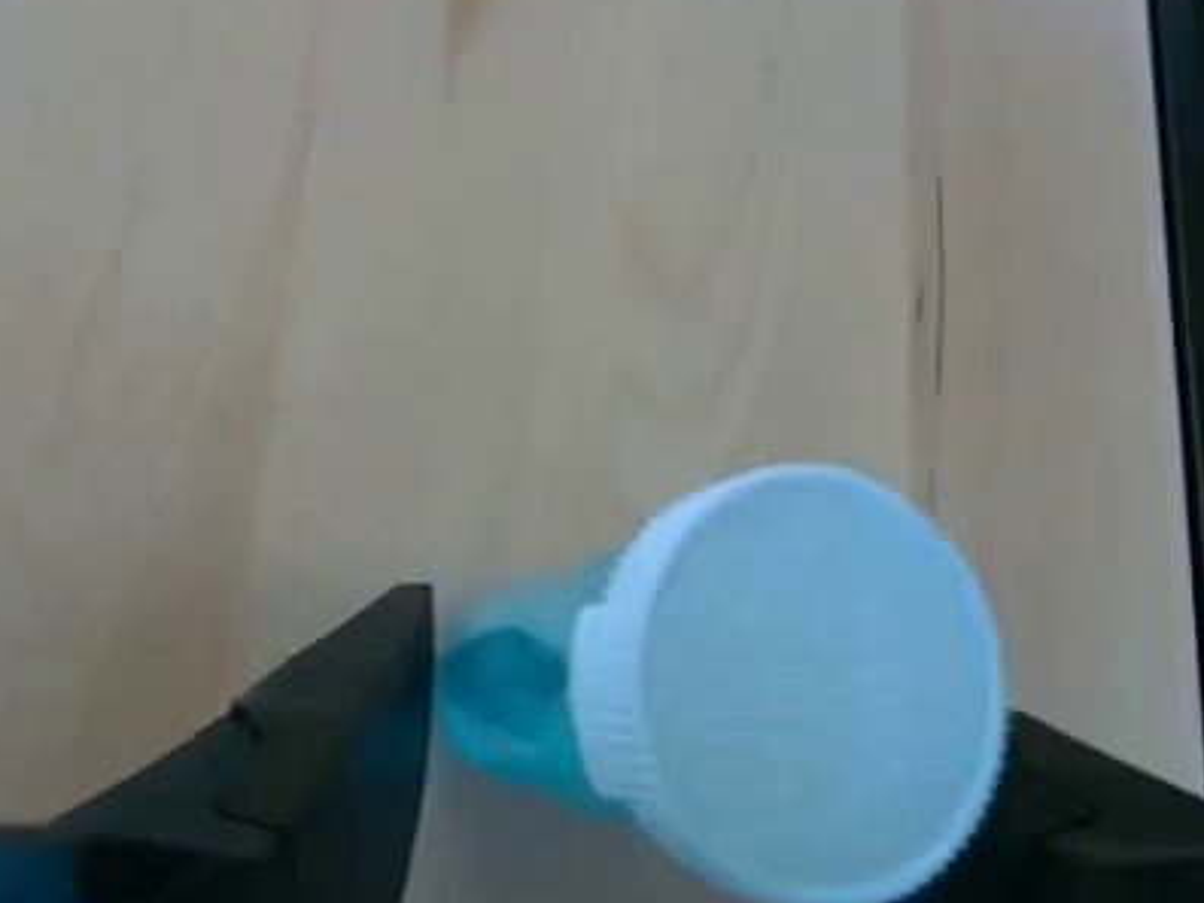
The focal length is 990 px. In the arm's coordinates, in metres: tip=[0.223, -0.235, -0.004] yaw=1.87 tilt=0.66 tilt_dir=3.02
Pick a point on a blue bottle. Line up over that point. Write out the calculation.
Blue bottle: pixel (785, 682)
Where the gripper would land: (608, 635)
Offset right in the picture ≈ -0.008 m (measured in the arm's xy plane; from this camera angle, the point appears right of the landing spot)
Offset up in the picture ≈ -0.007 m
Picture right, in the arm's axes = (cos(yaw), sin(yaw)) = (cos(1.87), sin(1.87)) = (-0.295, 0.956)
Picture up, in the arm's axes = (-sin(yaw), cos(yaw)) = (-0.956, -0.295)
Move = offset right * picture right + offset up * picture up = -0.008 * (-0.295, 0.956) + (-0.007) * (-0.956, -0.295) = (0.009, -0.006) m
New position = tip + move = (0.223, -0.235) + (0.009, -0.006) = (0.232, -0.241) m
Length of the move = sqrt(0.009^2 + (-0.006)^2) = 0.011 m
Lined up to begin with (within 0.02 m)? 0.011 < 0.02, so yes
